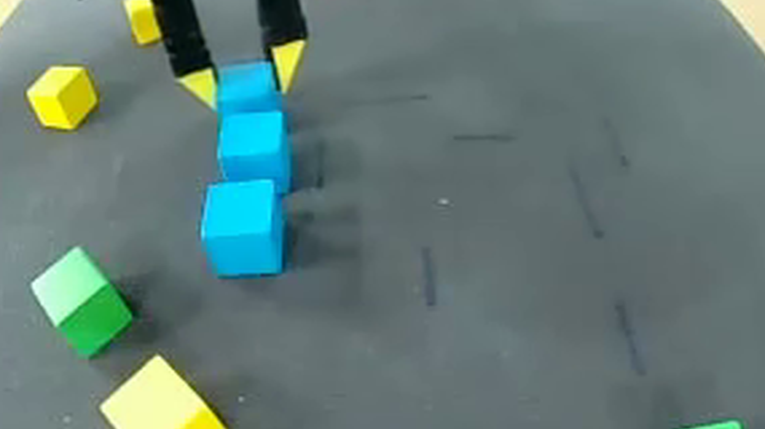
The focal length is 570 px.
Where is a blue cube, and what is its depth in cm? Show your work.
Location: (242, 210)
Edges: (242, 183), (242, 274)
Apparent size = 274 - 183 = 91 px
Physical size: about 4.0 cm
Depth = focal length * physical size / apparent size = 570 * 4.0 / 91 = 25.1 cm
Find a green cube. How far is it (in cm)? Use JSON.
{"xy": [81, 304], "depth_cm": 21.4}
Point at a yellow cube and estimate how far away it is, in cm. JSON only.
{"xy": [159, 416], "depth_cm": 18.3}
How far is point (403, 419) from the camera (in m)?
0.208
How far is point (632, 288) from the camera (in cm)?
23.3
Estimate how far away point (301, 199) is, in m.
0.276
